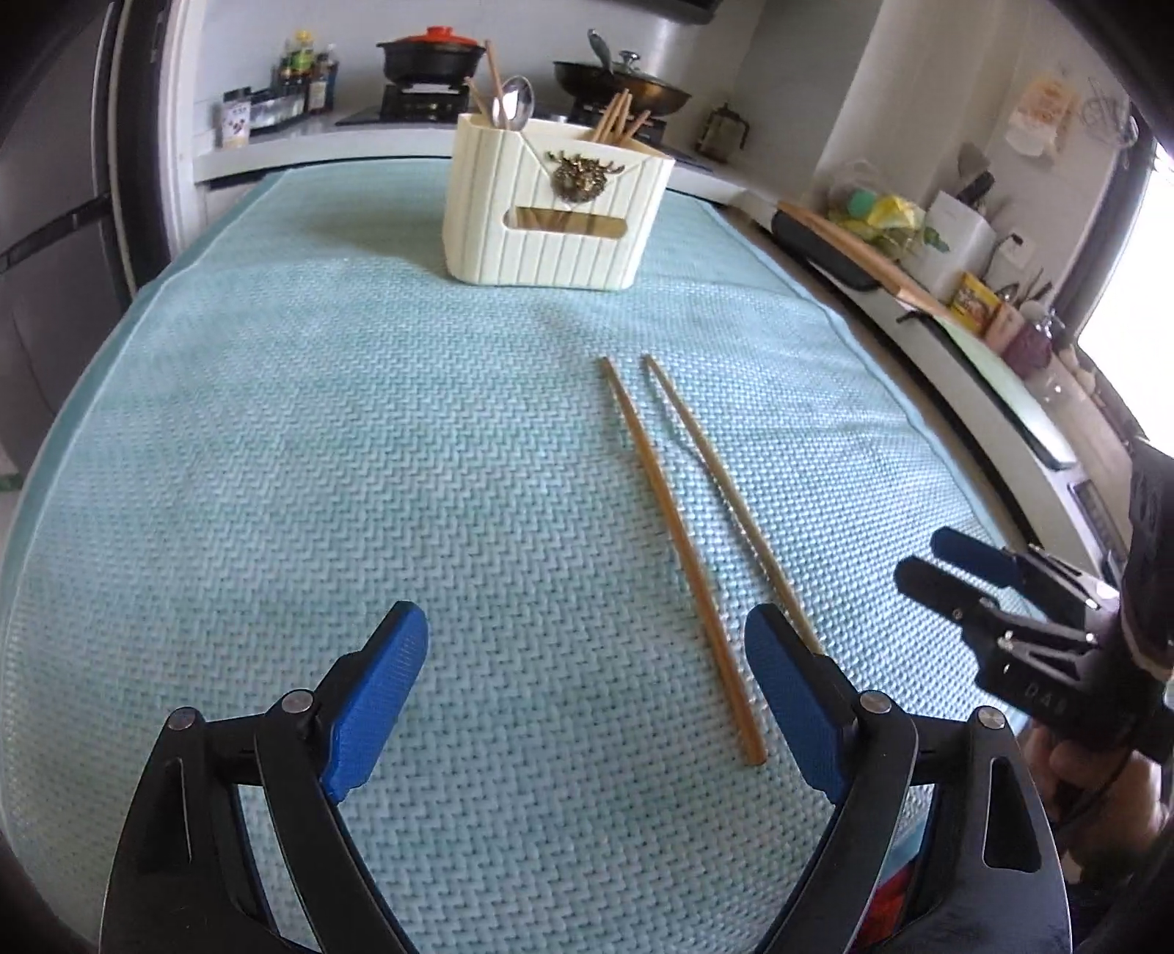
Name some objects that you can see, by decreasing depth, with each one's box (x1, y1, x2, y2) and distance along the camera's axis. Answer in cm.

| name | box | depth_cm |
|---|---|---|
| metal kettle | [695, 102, 750, 164] | 95.6 |
| gas stove | [567, 101, 666, 149] | 78.7 |
| white container | [442, 114, 674, 290] | 28.4 |
| metal spoon | [492, 76, 535, 131] | 28.3 |
| wooden chopstick | [642, 354, 825, 655] | 20.5 |

